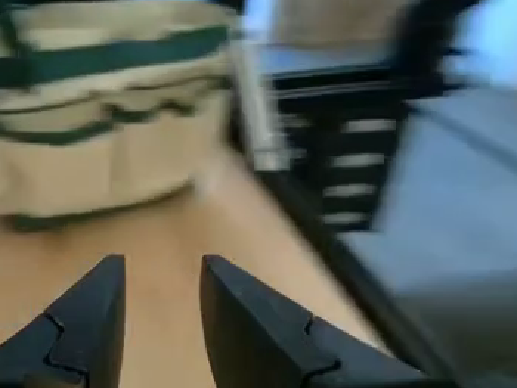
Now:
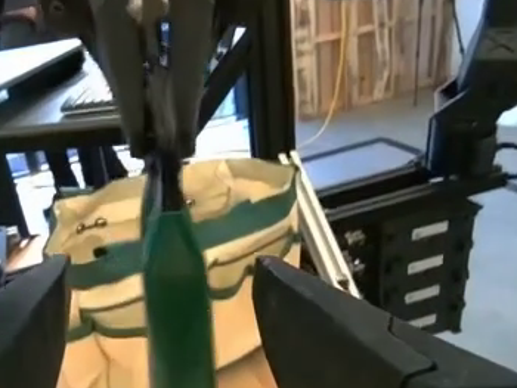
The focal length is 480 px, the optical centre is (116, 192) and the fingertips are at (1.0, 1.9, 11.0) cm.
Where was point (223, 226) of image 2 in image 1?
[143, 50]
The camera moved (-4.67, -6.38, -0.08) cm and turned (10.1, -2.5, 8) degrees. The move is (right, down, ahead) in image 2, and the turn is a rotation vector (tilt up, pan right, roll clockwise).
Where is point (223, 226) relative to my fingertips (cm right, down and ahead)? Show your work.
In image 1: (143, 50)
Lens distortion: small
Corrected for the turn = (143, 50) rotated by (-10.1, 2.5, -8) degrees = (149, 134)
Parallax in y = 134 - 226 = -92 px
Pixels from centre = 134 - 192 = -58 px
Depth = (focal length * move down - pixels from centre * move ahead) / parallax = (480 * (-6.38) - (-58) * (-0.08)) / (-92) = (-3062.4 - 4.64) / (-92) = -3067.04 / (-92) = 33.3 cm
Right of the camera = (x - centre x) * depth / focal length = (223 - 116) * 33.3 / 480 = 7.4 cm
Down from the camera = (y - centre y) * depth / focal length = (226 - 192) * 33.3 / 480 = 2.4 cm
From the fingertips = (right, down, depth) - fingertips = (7.4, 2.4, 33.3) - (1.0, 1.9, 11.0) = (6.4, 0.5, 22.3) cm
Between the fingers? no
